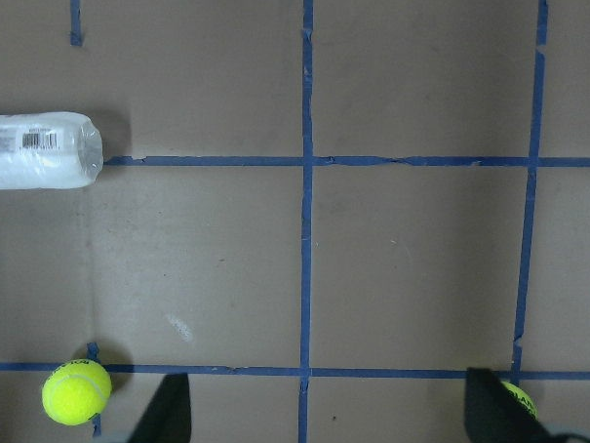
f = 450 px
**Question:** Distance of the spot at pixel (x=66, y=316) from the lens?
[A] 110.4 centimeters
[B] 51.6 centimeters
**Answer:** B

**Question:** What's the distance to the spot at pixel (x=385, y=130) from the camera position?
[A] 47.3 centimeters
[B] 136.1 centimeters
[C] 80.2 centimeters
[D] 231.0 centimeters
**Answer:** A

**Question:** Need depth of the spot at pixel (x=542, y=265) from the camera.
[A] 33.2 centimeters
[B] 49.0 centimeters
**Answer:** B

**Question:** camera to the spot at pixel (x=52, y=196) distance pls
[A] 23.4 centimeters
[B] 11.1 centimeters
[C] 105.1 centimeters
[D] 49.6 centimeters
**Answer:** D

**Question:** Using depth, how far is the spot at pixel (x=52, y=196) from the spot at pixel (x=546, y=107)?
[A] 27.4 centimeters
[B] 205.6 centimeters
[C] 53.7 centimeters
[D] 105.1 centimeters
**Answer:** C

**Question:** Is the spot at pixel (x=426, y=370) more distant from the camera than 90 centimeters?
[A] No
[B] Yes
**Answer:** A

